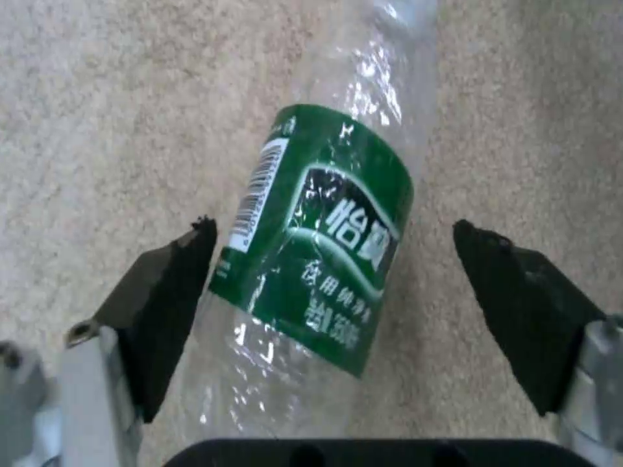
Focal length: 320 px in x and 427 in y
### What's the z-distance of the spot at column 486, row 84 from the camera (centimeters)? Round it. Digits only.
16

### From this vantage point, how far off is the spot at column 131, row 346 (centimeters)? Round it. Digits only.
7

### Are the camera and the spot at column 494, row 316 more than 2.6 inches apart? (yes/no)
Yes.

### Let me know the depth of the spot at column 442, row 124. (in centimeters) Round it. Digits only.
16

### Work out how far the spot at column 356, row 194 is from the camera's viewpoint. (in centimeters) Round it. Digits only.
9

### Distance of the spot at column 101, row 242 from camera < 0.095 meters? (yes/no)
No.

